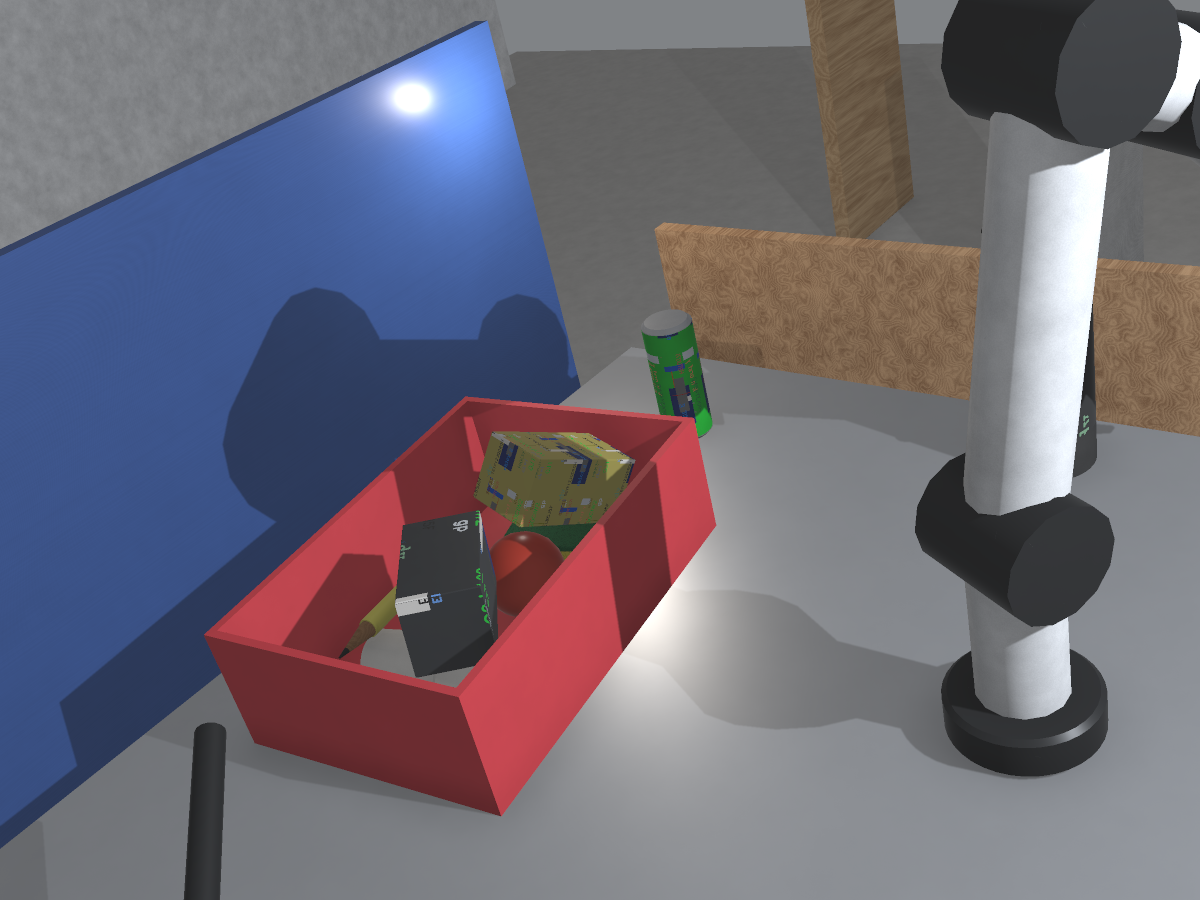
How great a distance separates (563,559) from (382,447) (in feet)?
1.261

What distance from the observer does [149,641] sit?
1.290m

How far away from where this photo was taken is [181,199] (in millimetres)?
1234

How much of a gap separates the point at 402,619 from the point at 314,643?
192mm

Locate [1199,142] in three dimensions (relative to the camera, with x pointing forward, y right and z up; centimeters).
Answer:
(80.3, 36.5, 18.7)

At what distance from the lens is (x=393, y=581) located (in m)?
1.248

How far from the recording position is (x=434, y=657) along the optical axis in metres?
1.023

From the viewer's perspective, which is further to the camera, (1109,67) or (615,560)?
(615,560)

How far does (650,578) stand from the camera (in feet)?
3.777

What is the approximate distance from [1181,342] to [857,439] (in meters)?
0.323

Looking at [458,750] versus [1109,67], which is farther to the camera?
[458,750]

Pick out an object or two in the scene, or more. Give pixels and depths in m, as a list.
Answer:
- can (676, 367): 1.345 m

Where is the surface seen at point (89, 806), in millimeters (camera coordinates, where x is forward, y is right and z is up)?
(1101, -426, -298)

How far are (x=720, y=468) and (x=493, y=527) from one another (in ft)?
0.778

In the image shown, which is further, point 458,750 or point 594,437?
point 594,437

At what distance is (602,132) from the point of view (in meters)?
5.548

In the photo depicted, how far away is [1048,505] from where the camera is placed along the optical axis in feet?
2.693

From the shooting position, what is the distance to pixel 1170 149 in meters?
0.836
